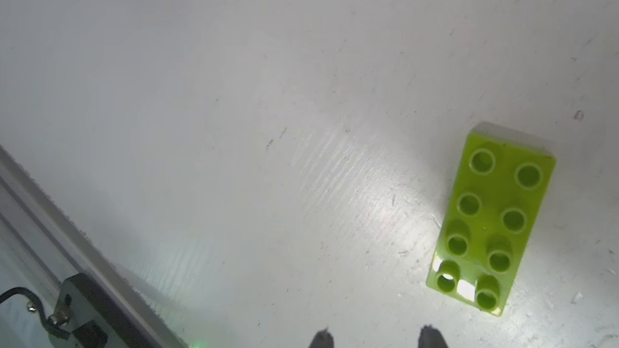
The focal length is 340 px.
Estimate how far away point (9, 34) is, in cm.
22.7
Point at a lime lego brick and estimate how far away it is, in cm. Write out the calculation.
Pixel: (493, 215)
Opposite edges: (460, 300), (517, 132)
Size in pixels = √((517 − 460)² + (300 − 132)²) = 177 px
Physical size ≈ 6.6 cm
Depth = focal length × physical size ÷ size in pixels = 340 × 6.6 ÷ 177 = 12.7 cm
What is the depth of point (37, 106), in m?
0.228
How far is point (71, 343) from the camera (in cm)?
22.4
